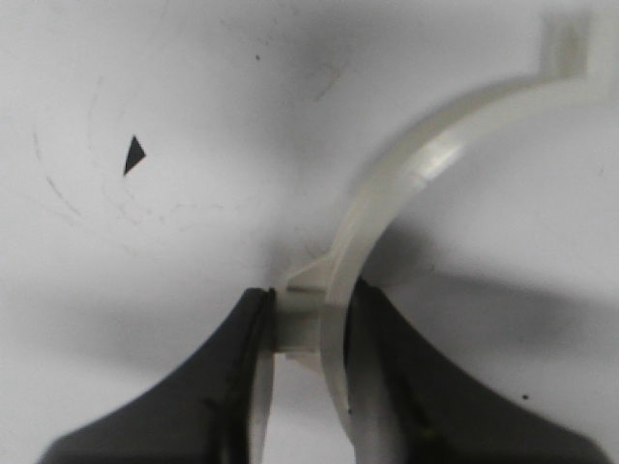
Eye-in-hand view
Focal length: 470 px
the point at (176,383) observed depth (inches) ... 3
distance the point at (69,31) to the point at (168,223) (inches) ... 2
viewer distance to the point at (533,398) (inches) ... 6
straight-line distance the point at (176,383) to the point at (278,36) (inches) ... 3
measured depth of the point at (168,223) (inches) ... 5
